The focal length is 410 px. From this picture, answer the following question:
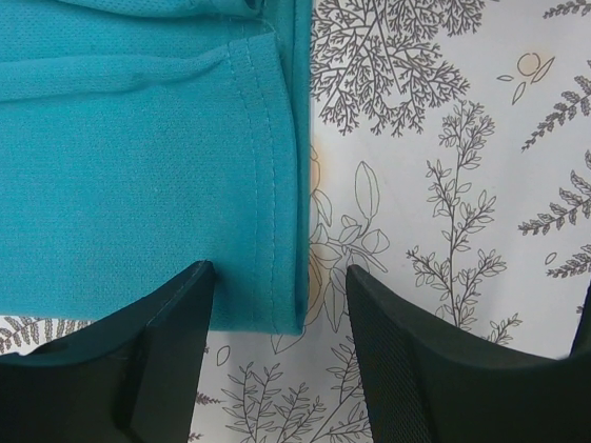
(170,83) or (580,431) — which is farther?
(170,83)

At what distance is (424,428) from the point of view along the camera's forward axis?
0.07m

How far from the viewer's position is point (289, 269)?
0.15 m

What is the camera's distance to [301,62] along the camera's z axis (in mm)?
140

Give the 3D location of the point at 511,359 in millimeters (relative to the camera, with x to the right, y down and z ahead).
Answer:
(35, 22, 68)

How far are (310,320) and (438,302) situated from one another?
0.05 meters

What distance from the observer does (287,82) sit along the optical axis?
0.14m

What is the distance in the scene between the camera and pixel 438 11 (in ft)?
0.45

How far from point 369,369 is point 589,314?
0.10 metres

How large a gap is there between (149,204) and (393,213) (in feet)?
0.29

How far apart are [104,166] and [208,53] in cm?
5.6

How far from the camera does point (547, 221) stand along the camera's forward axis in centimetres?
14.8

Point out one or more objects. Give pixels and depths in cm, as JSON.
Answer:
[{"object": "shirt", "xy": [111, 177], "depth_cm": 14.8}]

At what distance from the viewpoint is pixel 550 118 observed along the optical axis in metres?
0.14

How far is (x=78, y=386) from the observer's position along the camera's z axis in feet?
0.17

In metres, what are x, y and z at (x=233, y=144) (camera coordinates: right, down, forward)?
(-0.022, -0.027, 0.143)

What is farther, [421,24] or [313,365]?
[313,365]
